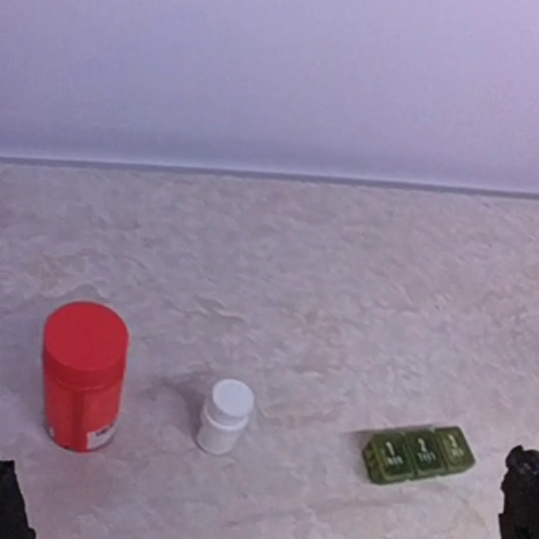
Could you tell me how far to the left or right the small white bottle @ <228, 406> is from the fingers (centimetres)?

1.9 cm left to line up with the small white bottle @ <228, 406>.

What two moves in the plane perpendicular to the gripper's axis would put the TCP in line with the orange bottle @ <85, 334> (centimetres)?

Aligning the claw with the orange bottle @ <85, 334> in the gripper's own frame takes 10.0 cm left and 11.4 cm down.

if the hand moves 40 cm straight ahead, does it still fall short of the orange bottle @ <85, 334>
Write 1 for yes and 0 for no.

0

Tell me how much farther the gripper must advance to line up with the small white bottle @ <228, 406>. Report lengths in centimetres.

20.7 cm from the fingertips.

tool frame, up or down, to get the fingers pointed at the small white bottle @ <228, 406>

In the end effector's frame, pointing straight at the small white bottle @ <228, 406> requires the gripper to move down.

